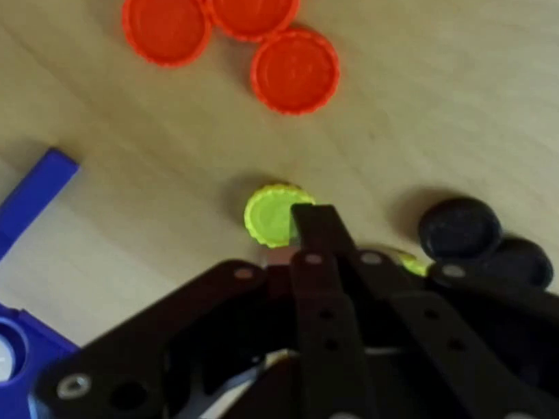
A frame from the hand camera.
Prompt: Judging by the image, how wide do you think the red disc seen at x=294, y=68 is?
Response: 31 millimetres

Prompt: I'd like the distance from the camera to the red circle seen at x=166, y=22.
Response: 175 millimetres

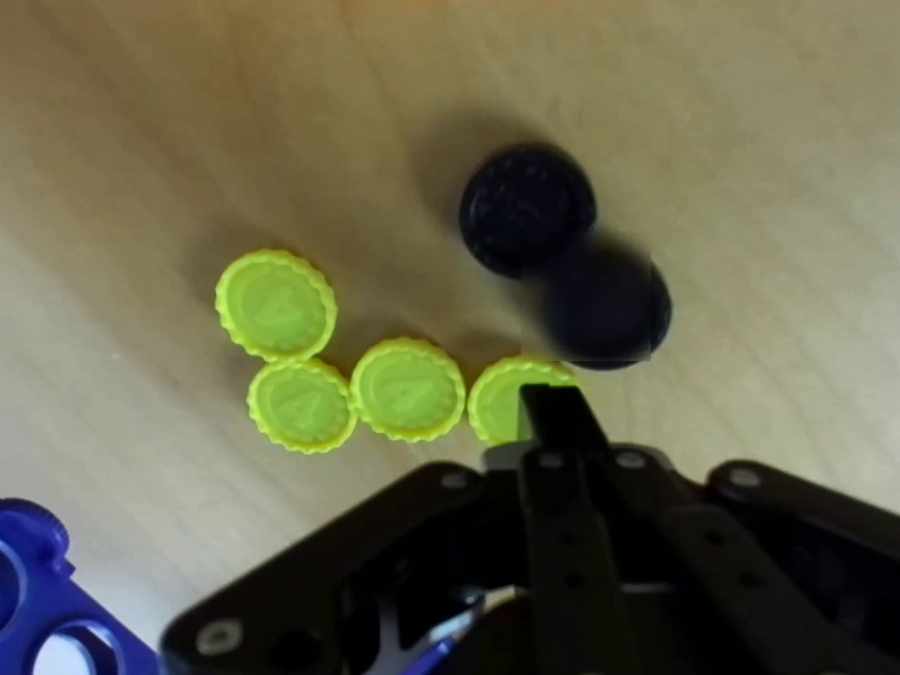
Prompt: Judging by the image, how wide do you think the yellow disc seen at x=276, y=301 is?
Response: 32 millimetres

Prompt: I'd like the distance from the camera to the black disc seen at x=528, y=211.
Response: 159 millimetres

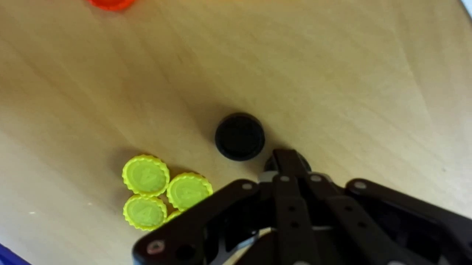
Prompt: I'd like the distance from the camera to the yellow circle seen at x=189, y=190.
Response: 187 millimetres

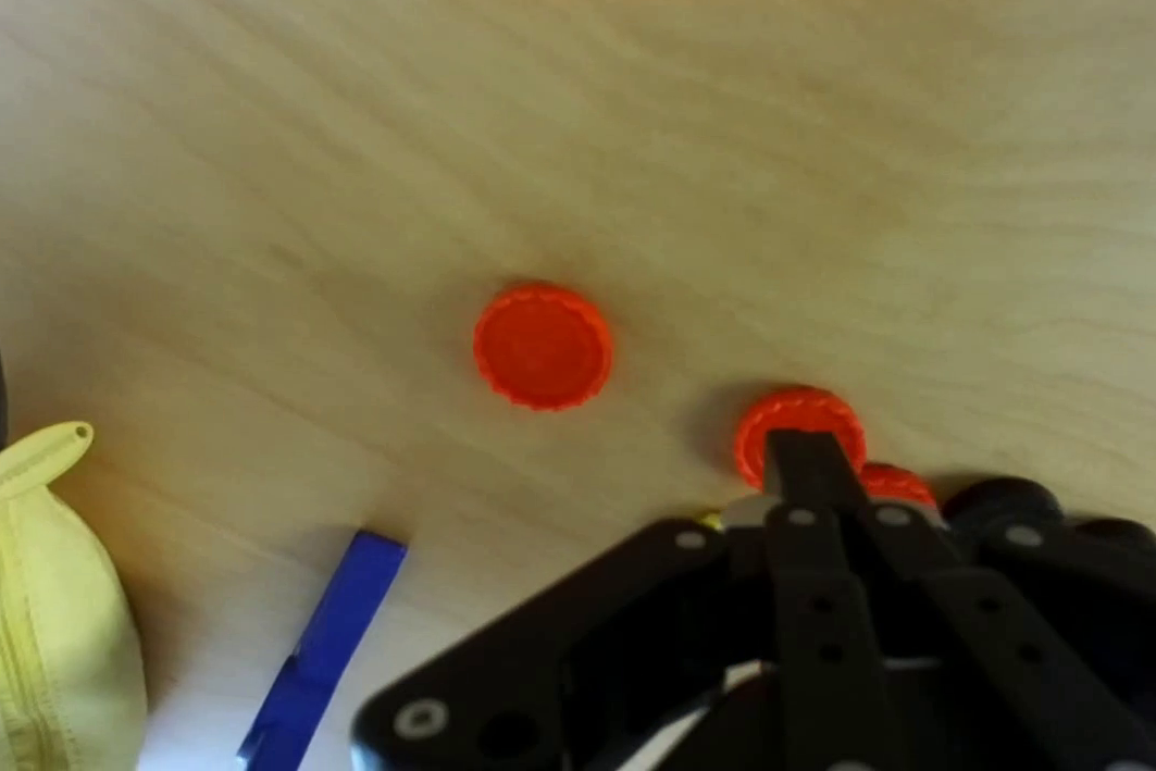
Prompt: I'd like the distance from the camera to the red circle seen at x=544, y=348.
Response: 181 millimetres

